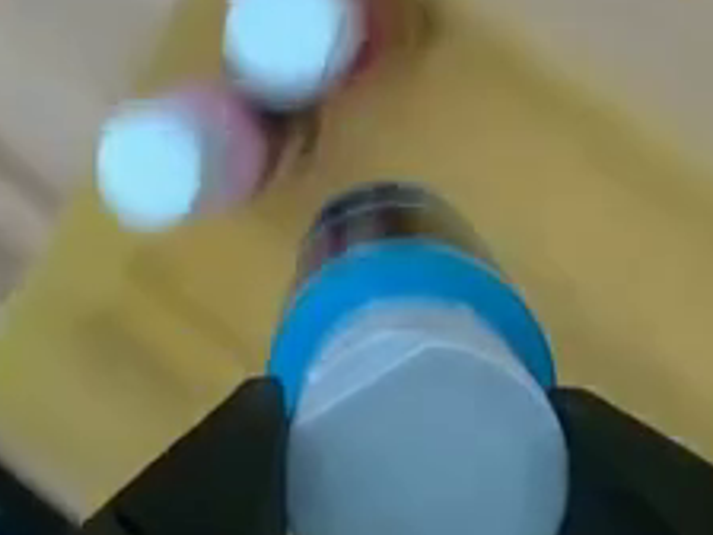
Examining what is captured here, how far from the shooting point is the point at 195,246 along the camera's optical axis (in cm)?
35.1

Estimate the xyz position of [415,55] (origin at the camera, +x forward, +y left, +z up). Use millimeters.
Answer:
(316, -18, 65)

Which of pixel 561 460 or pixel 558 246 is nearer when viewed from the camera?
pixel 561 460

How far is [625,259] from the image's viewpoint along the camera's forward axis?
317 millimetres

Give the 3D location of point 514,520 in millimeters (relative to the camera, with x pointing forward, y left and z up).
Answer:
(95, -14, -23)

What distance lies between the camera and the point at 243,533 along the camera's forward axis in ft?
0.247

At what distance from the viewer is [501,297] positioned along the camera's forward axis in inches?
4.56

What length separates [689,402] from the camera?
0.324 m

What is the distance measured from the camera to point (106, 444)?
1.255 feet

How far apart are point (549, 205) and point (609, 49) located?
0.050m

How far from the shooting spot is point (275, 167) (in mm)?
273

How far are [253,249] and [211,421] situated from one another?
25.4cm

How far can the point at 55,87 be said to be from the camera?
0.349 meters

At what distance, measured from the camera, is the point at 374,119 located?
0.325 m

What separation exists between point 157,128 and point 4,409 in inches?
7.82

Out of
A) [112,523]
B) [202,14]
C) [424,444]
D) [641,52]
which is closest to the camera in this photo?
[112,523]

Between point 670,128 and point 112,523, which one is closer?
point 112,523

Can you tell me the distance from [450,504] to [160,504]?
0.030 m

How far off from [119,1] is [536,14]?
0.135 m

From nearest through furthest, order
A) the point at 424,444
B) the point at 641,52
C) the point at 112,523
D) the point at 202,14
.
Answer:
the point at 112,523, the point at 424,444, the point at 641,52, the point at 202,14

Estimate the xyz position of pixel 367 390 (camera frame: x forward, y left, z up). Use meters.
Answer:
(0.093, -0.001, -0.011)

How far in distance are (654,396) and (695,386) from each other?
13 millimetres

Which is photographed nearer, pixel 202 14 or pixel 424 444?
pixel 424 444
